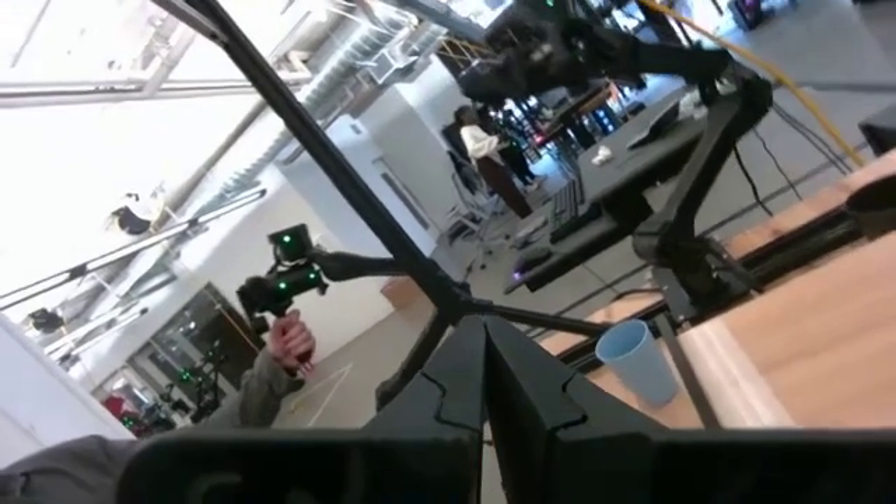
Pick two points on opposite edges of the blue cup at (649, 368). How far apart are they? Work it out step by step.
Physical span ≈ 11.5 cm
Endpoints: (612, 329), (673, 394)
Span in pixels = √((673 − 612)² + (394 − 329)²) = 89 px
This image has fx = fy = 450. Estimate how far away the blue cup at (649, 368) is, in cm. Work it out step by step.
Distance from the camera = focal length × physical span / span in pixels = 450 × 11.5 / 89 = 58.1 cm
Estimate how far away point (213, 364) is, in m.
4.996
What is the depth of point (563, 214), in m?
1.316
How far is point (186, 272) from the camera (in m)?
4.959
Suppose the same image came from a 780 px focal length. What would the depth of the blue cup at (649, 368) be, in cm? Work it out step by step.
Distance from the camera = focal length × physical span / span in pixels = 780 × 11.5 / 89 = 100.8 cm
